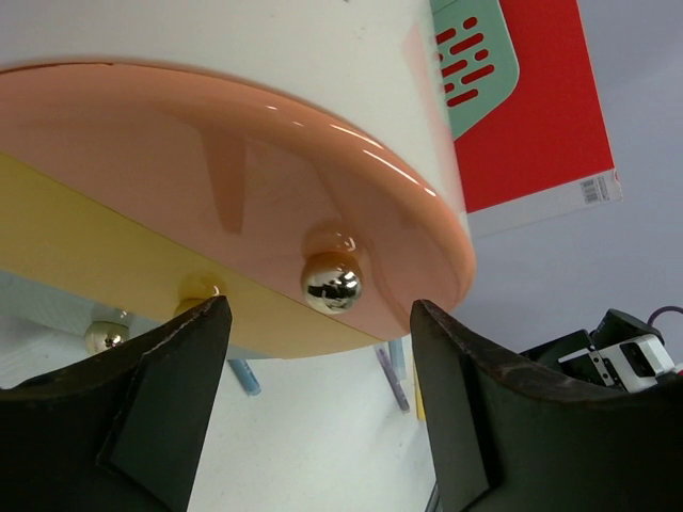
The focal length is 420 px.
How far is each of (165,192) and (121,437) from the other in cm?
6.9

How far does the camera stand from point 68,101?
95 millimetres

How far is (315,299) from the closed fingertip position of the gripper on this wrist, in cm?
0.4

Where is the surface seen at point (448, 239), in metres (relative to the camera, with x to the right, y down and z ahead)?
(0.041, -0.007, 0.149)

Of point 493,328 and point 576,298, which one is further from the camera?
point 493,328

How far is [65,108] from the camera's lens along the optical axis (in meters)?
0.097

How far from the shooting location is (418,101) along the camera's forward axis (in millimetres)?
146

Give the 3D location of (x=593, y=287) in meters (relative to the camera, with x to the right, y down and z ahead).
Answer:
(0.488, 0.051, 0.778)

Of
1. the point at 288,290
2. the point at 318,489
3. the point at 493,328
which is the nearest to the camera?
the point at 288,290

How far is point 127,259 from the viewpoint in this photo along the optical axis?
15.7 cm

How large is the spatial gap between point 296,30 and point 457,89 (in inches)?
10.23

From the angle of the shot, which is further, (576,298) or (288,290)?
(576,298)

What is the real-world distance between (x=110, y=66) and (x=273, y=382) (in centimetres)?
35.5

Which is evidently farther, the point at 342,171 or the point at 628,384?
the point at 628,384

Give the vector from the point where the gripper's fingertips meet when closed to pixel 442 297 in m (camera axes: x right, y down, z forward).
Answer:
(0.054, 0.000, 0.038)

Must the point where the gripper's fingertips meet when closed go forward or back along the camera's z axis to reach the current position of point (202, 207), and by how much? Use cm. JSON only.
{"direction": "back", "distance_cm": 2.2}

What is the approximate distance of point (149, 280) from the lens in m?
0.172

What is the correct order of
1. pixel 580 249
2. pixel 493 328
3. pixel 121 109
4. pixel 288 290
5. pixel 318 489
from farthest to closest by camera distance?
1. pixel 493 328
2. pixel 580 249
3. pixel 318 489
4. pixel 288 290
5. pixel 121 109

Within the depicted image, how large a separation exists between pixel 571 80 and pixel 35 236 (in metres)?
0.370

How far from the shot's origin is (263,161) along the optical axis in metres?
0.110

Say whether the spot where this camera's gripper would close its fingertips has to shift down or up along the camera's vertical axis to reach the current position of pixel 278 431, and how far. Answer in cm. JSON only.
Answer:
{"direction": "down", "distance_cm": 14.6}

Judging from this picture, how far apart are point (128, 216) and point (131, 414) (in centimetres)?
7.2

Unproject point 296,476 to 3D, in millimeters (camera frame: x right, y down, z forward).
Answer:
(-36, 209, 404)

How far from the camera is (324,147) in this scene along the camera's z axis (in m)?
0.107

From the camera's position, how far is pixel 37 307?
0.207m

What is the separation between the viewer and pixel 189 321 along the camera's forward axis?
117 millimetres

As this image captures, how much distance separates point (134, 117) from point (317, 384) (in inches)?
15.91
